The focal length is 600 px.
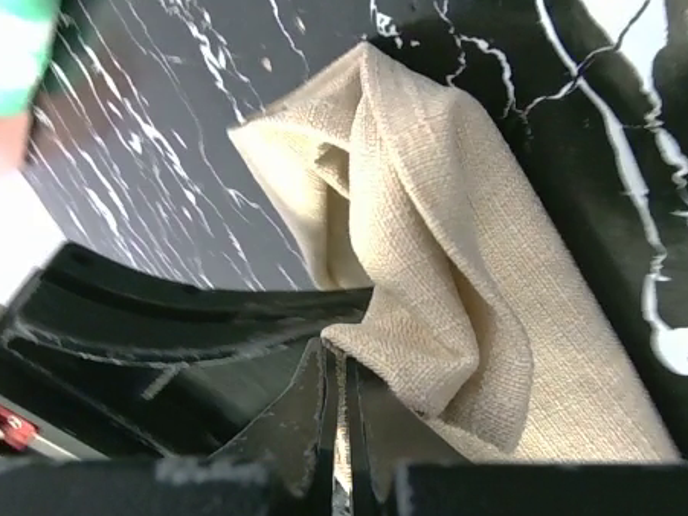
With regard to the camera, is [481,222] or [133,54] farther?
[133,54]

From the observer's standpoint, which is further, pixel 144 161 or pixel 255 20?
pixel 144 161

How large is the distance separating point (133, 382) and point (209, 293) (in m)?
0.036

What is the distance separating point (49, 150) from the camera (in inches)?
19.87

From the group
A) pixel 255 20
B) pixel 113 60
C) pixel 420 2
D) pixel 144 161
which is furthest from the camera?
pixel 144 161

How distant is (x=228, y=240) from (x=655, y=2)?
0.790 ft

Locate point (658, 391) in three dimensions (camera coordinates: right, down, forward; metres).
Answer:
(0.080, 0.034, 0.149)

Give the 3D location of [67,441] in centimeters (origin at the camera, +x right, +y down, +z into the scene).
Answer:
(-6.3, 4.2, 13.5)

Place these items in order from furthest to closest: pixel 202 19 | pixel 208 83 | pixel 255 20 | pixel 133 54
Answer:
pixel 133 54
pixel 208 83
pixel 202 19
pixel 255 20

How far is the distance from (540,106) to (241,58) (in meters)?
0.116

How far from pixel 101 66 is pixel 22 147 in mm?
294

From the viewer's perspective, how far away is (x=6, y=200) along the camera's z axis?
2.253ft

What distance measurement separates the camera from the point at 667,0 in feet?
0.334

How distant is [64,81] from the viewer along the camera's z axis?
37.0 cm

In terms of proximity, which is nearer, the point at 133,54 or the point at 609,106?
the point at 609,106

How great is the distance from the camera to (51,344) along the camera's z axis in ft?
0.441

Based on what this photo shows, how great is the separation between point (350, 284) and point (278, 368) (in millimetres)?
45

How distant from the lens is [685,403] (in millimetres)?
145

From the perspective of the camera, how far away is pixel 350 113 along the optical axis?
147 millimetres

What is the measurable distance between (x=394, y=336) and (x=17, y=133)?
0.480 metres

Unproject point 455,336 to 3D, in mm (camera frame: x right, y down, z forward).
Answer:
(24, 17, 129)

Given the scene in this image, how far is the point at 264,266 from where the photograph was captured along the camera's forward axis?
0.295 m

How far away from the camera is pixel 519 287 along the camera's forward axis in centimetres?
14.1
